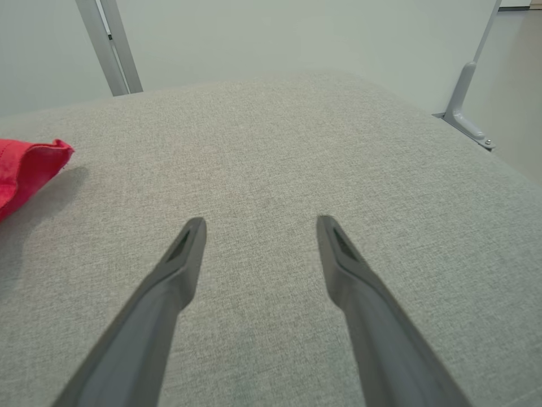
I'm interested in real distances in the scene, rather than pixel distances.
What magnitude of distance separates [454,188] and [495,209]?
0.032 m

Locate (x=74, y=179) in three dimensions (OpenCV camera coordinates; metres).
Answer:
(-0.172, -0.021, 0.230)

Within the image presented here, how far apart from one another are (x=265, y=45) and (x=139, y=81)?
32.6 centimetres

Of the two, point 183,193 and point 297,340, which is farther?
point 183,193

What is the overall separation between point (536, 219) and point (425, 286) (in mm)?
123

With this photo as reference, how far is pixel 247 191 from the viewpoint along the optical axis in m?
0.226

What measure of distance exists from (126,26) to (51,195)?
550mm

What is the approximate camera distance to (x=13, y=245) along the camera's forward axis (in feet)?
0.591

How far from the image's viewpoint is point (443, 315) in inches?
6.57

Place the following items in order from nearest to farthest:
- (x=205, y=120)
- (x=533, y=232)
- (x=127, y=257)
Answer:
(x=127, y=257) < (x=533, y=232) < (x=205, y=120)

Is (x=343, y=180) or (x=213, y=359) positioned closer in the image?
(x=213, y=359)

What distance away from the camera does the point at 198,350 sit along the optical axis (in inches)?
5.78

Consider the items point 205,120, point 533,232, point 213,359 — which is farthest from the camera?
point 205,120

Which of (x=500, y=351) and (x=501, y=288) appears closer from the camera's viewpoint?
(x=500, y=351)

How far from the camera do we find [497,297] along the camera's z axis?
17.7 centimetres

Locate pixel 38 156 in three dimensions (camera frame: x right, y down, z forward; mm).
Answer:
(-174, -35, 192)

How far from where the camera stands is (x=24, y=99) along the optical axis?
1.948 ft

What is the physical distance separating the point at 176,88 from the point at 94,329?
1.174 ft

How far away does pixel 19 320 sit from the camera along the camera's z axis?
0.487 feet

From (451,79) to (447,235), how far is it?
94.3 centimetres

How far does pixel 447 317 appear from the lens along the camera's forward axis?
6.54 inches

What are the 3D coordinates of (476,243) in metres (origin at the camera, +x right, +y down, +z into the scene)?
(0.143, 0.028, 0.203)

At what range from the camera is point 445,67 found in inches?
34.69
